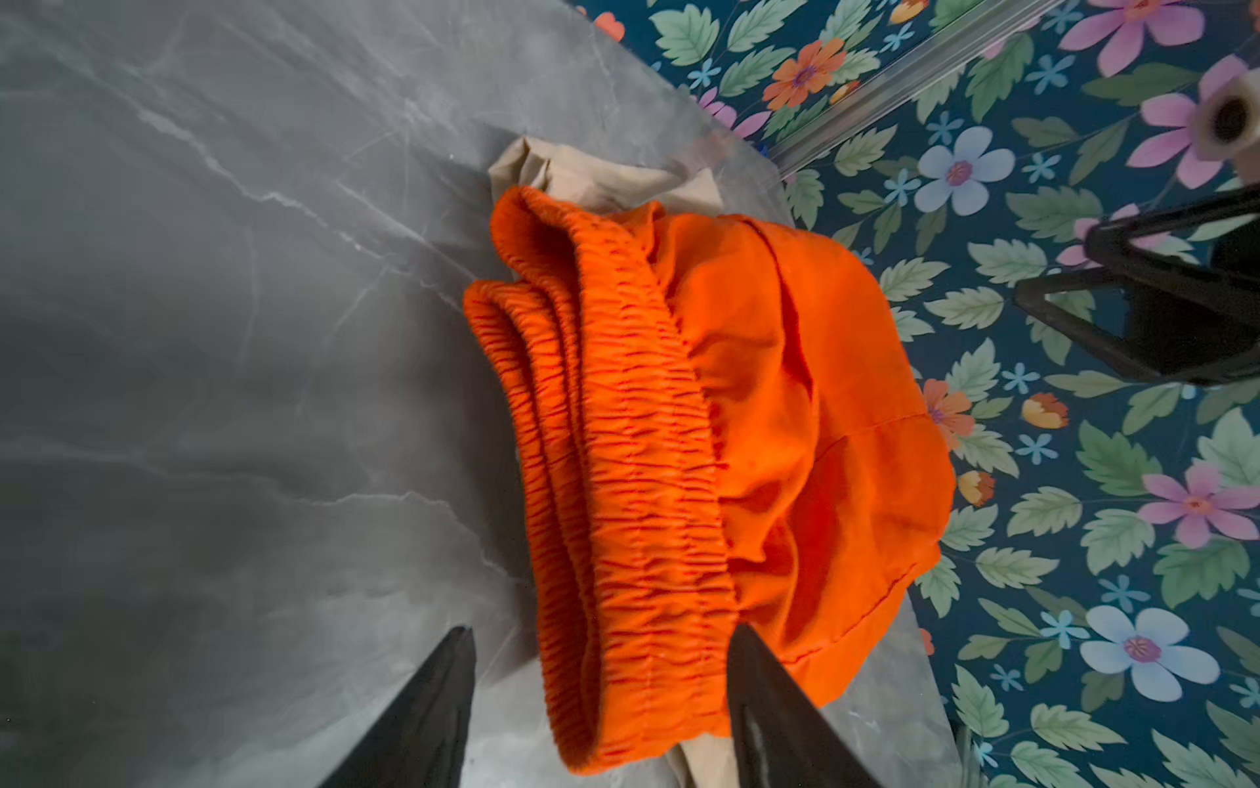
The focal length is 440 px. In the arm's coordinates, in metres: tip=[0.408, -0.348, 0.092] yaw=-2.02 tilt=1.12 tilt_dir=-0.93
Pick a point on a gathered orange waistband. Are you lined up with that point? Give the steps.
Gathered orange waistband: pixel (737, 474)
Where the gripper would land if lowered vertically: (438, 646)
Offset right in the picture: about 0.063 m
Offset up in the picture: about 0.049 m
Picture right, in the arm's axes = (cos(yaw), sin(yaw)) = (cos(-2.02), sin(-2.02)) = (-0.434, -0.901)
Picture up, in the arm's axes = (-sin(yaw), cos(yaw)) = (0.901, -0.434)
Move = offset right * picture right + offset up * picture up = 0.063 * (-0.434, -0.901) + 0.049 * (0.901, -0.434) = (0.017, -0.078) m
New position = tip + move = (0.408, -0.348) + (0.017, -0.078) = (0.425, -0.426) m
Length of the move = sqrt(0.017^2 + (-0.078)^2) = 0.080 m
Lined up (within 0.02 m)? 0.080 >= 0.02, so no
